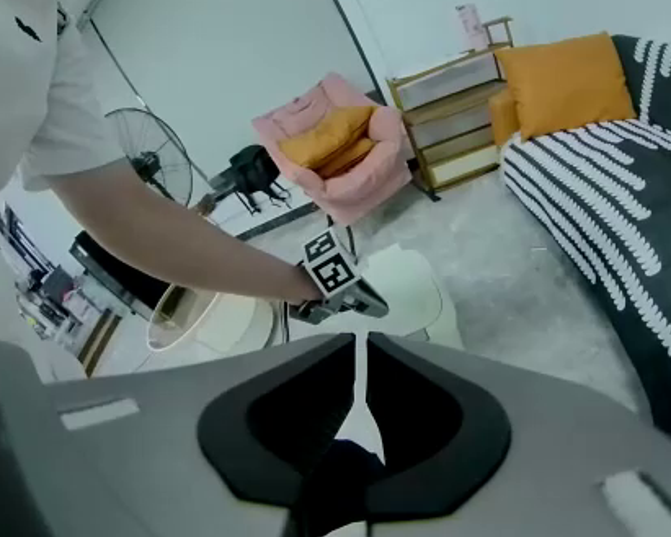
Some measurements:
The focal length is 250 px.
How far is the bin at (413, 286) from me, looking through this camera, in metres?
0.596 metres.
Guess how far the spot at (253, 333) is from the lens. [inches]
47.7 inches.
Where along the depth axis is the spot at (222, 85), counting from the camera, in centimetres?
143.5 centimetres.
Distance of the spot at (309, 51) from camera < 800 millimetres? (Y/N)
N.
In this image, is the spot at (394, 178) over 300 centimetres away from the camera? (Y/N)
N.
